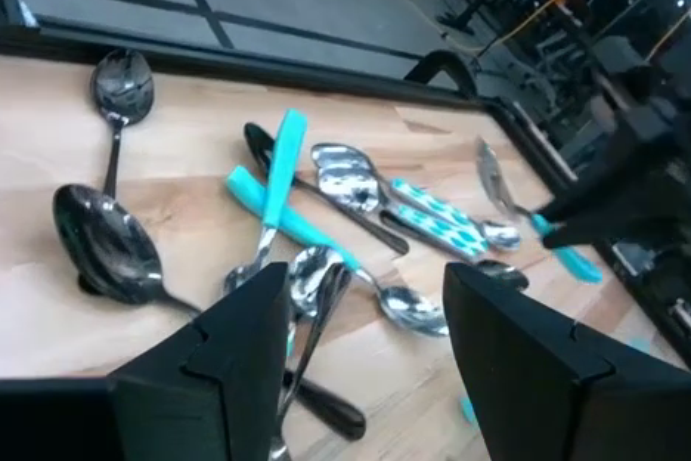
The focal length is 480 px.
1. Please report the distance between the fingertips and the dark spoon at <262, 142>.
24.7 centimetres
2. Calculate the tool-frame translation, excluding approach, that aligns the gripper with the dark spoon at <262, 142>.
left: 5.5 centimetres, then down: 2.2 centimetres
